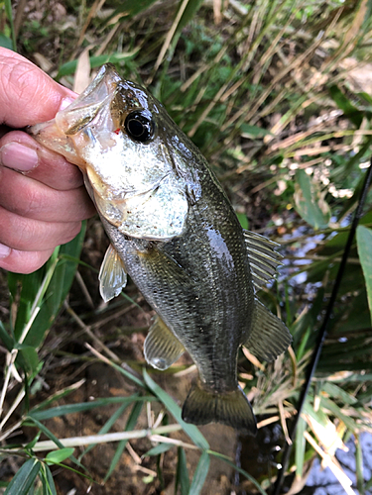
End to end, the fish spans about 17.5cm.
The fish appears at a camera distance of 16.9cm.
